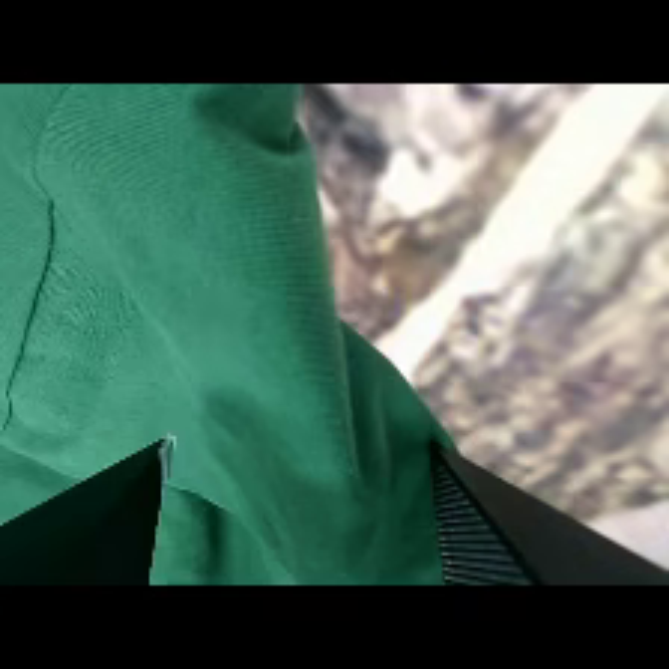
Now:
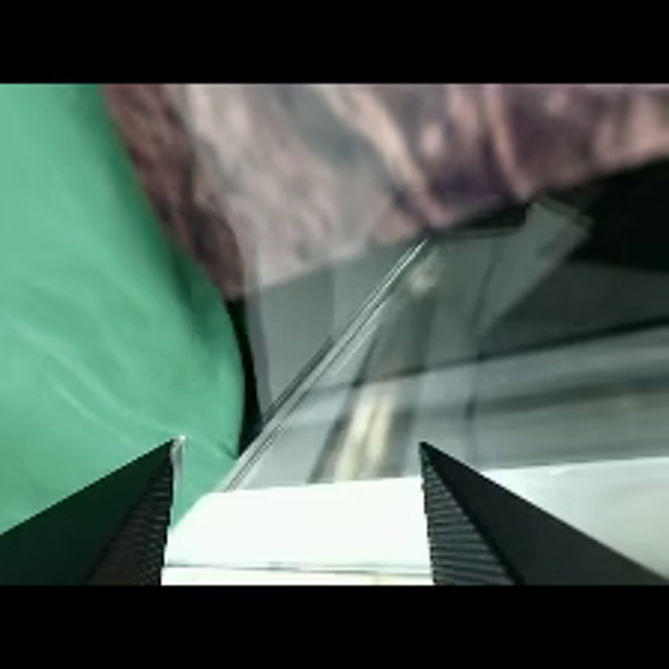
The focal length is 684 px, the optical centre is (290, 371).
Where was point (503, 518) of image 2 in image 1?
on the gripper
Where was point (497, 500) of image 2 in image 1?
on the gripper
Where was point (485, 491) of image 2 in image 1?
on the gripper
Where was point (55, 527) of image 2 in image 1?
on the gripper
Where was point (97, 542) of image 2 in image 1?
on the gripper
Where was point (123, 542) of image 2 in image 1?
on the gripper
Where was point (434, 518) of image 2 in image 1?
on the gripper
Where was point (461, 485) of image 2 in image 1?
on the gripper
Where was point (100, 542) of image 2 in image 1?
on the gripper
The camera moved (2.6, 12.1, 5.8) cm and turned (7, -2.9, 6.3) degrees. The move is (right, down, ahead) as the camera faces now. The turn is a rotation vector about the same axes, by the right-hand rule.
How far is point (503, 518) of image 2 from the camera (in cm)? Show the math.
In image 1: it moves with the camera, so can't triangulate
Depth ≈ 12.3 cm
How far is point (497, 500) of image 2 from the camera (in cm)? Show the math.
In image 1: it moves with the camera, so can't triangulate
Depth ≈ 13.1 cm
